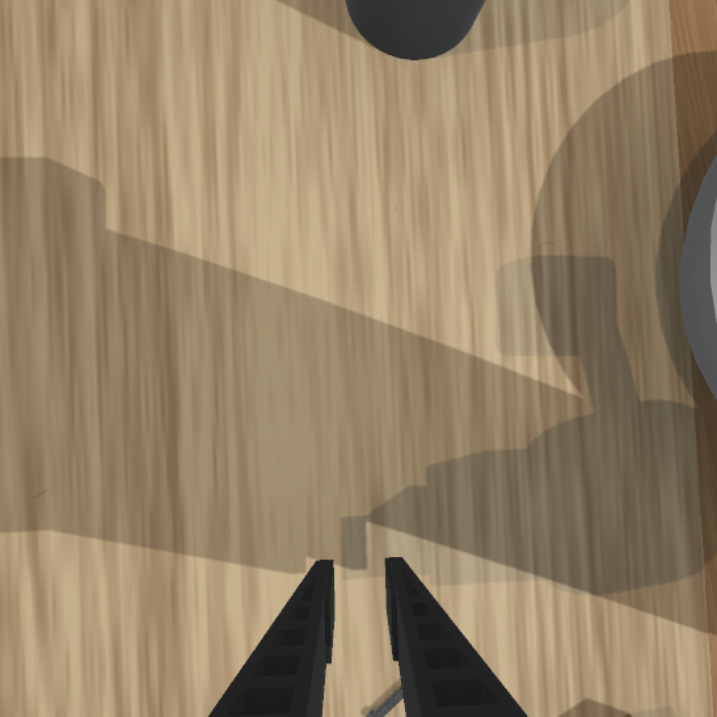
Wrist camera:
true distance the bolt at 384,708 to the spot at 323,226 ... 168 mm
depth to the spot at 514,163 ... 152 mm
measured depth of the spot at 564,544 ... 150 mm
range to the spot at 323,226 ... 148 mm
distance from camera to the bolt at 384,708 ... 143 mm
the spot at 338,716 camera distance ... 145 mm
